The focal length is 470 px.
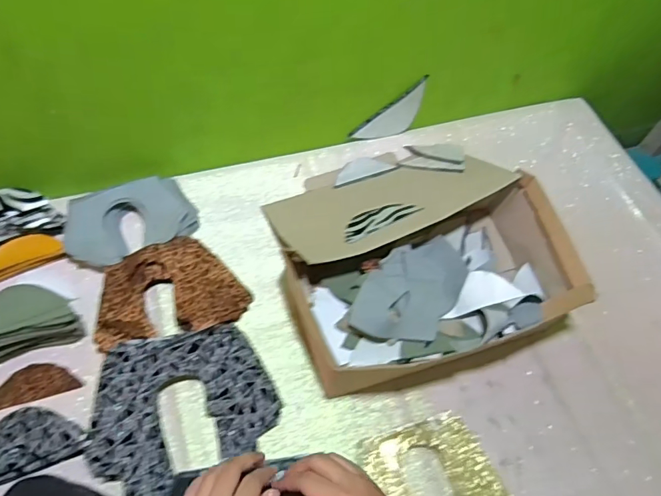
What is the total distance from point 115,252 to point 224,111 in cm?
24.2

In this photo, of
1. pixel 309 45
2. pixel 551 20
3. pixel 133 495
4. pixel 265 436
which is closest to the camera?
pixel 133 495

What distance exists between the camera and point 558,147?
808 millimetres

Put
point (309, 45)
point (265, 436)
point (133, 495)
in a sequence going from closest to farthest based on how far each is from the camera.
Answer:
point (133, 495) < point (265, 436) < point (309, 45)

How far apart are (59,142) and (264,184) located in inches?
10.99

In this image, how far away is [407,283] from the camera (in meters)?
0.608

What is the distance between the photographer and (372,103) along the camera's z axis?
719mm

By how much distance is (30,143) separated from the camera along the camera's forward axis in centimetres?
58.6

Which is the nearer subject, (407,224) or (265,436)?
(265,436)

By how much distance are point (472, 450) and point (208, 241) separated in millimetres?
422

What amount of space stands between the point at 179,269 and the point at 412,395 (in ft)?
1.091

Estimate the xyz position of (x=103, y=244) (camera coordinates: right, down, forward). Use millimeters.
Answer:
(-304, -5, 621)

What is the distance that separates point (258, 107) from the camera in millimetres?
660

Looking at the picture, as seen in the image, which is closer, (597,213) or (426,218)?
(426,218)

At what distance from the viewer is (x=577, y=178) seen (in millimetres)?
770

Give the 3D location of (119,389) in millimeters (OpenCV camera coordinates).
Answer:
(-238, 159, 524)

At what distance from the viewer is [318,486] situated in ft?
1.291

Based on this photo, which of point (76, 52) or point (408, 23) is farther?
point (408, 23)

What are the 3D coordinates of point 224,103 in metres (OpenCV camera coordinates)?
(-0.146, -0.197, 0.641)

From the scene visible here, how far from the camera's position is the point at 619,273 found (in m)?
0.676

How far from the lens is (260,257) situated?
0.661 metres

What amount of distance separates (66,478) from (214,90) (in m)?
0.486

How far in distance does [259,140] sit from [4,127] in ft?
1.058
